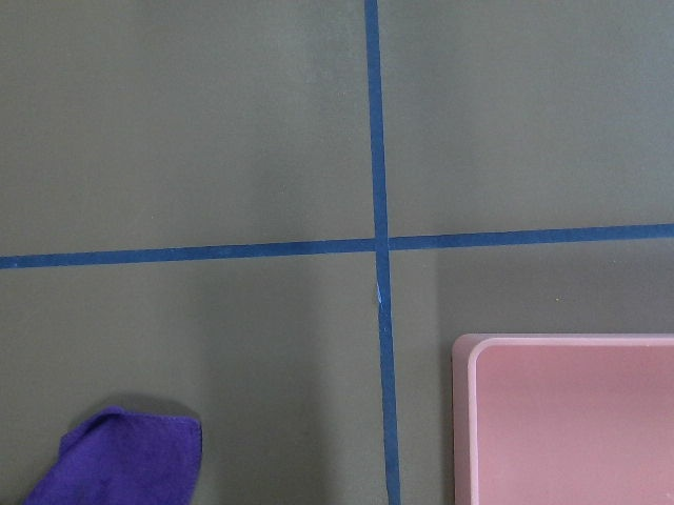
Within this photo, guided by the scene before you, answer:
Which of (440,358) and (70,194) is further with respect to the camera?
(70,194)

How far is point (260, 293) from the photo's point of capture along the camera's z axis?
1.232 feet

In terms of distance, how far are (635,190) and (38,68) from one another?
0.48 m

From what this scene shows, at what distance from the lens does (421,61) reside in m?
0.38

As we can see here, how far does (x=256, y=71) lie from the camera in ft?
1.26

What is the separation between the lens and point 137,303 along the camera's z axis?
0.38m

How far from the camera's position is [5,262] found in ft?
1.28

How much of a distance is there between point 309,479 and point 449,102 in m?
0.31

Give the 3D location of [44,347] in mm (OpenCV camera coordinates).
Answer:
(-232, 77, 384)

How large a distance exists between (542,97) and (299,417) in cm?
30.6

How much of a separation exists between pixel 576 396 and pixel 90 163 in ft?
1.35

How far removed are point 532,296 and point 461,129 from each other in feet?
0.45

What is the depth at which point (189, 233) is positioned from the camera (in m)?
0.38

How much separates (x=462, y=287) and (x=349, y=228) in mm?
97

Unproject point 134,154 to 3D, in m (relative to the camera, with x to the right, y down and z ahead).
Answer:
(-0.162, -0.077, 0.387)

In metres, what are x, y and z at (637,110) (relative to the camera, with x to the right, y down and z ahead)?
(0.226, -0.106, 0.366)

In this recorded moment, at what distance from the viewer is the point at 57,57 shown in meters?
0.40

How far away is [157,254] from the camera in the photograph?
1.252 ft

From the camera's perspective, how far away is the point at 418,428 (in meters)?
0.36

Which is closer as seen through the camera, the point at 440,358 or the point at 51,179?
the point at 440,358
